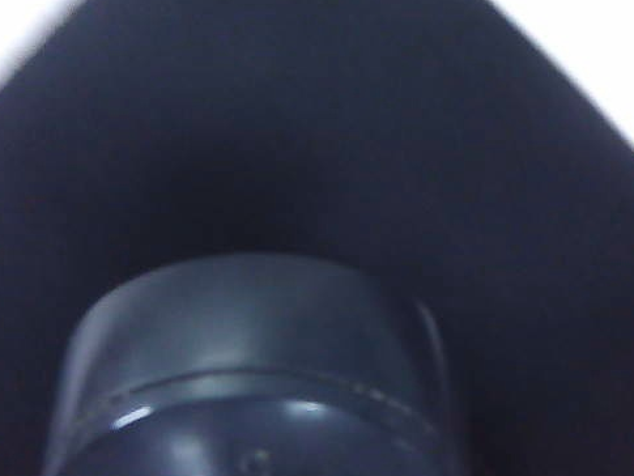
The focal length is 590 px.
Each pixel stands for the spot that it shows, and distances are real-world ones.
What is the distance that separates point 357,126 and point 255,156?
0.074ft

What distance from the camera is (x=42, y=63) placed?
12.8cm

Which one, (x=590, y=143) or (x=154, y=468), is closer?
(x=154, y=468)

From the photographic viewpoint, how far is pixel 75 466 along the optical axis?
0.08 m

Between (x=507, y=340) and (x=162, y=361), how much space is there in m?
0.08

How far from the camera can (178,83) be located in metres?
0.13

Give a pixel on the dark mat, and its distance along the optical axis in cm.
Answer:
(292, 107), 12.5 cm

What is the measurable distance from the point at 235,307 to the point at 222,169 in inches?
2.10

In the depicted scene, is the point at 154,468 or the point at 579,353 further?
the point at 579,353

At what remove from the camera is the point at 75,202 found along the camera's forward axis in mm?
128

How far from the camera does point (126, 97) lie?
127 mm

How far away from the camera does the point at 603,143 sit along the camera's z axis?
0.12m

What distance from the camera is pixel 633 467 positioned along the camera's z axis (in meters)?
0.12

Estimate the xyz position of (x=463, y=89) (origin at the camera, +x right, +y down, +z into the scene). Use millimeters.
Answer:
(31, -31, 123)

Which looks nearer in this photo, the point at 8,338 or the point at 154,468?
the point at 154,468

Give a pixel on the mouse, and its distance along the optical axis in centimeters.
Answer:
(259,421), 7.1 centimeters

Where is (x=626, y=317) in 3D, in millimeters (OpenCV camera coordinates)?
(64, 16, 123)

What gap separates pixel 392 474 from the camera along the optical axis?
7.3cm

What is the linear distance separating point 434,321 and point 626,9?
0.08 meters
